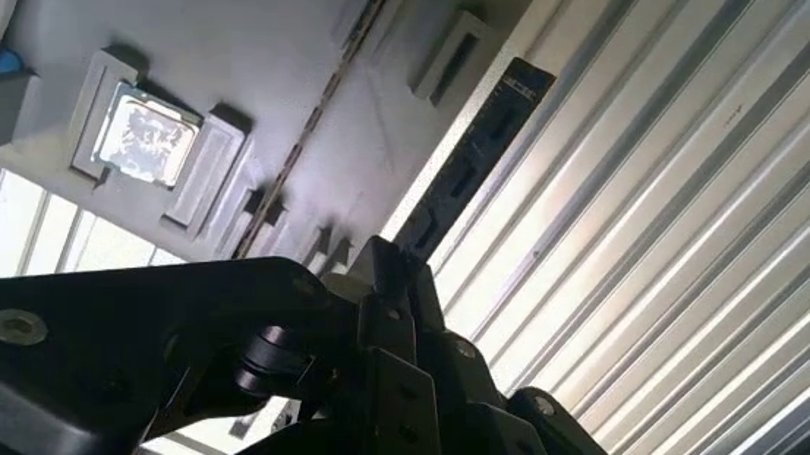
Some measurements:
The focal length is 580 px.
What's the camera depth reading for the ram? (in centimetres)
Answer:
It's about 14cm away.
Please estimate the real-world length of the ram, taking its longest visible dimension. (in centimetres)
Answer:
Looks like 5cm.
